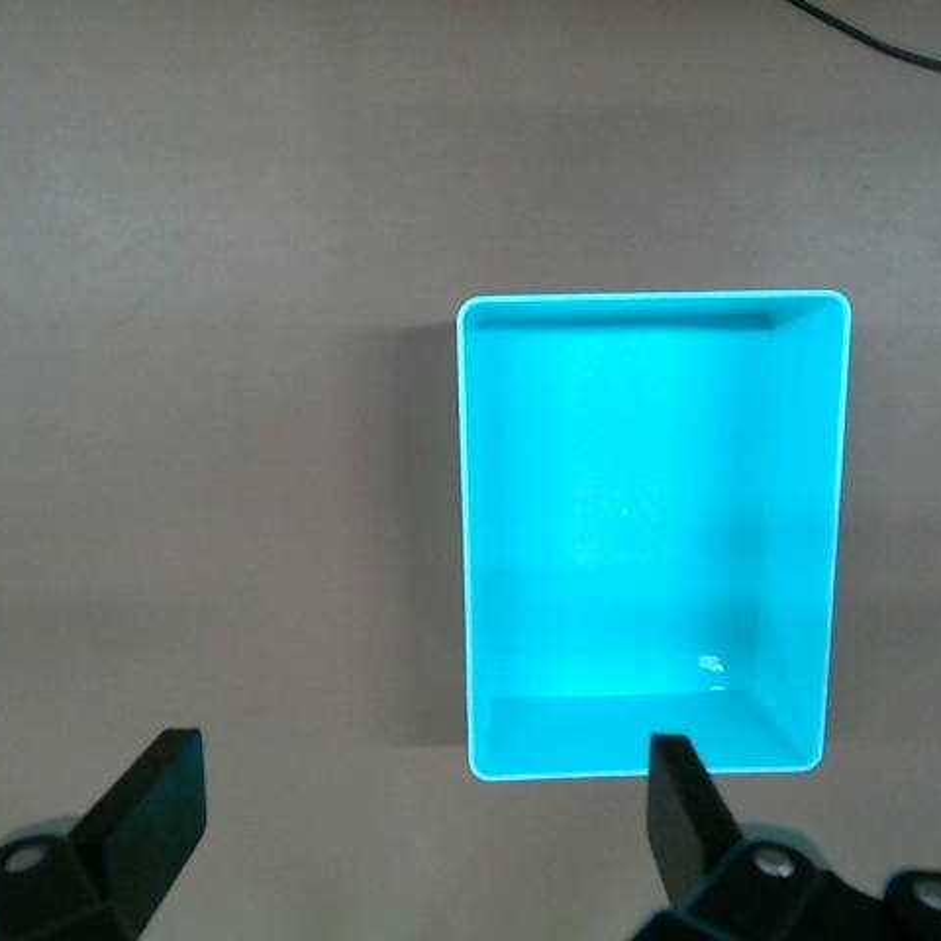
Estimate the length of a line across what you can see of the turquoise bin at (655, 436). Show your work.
Actual size: about 25.2 cm
Edges: (466, 538), (836, 530)
Apparent size = sqrt((836 - 466)^2 + (538 - 530)^2) = 370 px
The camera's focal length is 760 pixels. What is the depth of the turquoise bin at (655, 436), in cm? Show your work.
Distance = focal length * actual size / apparent size = 760 * 25.2 / 370 = 51.8 cm
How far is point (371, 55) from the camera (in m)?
0.509
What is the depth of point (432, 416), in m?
0.550
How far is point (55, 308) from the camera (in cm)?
53.6
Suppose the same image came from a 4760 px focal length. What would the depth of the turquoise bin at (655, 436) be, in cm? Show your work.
Distance = focal length * actual size / apparent size = 4760 * 25.2 / 370 = 324.2 cm
